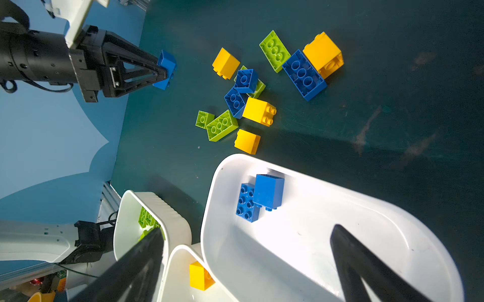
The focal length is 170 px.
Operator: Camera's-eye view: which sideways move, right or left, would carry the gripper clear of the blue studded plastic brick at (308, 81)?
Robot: left
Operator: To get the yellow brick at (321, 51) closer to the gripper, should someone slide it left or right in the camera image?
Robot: left
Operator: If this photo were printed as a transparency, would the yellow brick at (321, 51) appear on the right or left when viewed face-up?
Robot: right
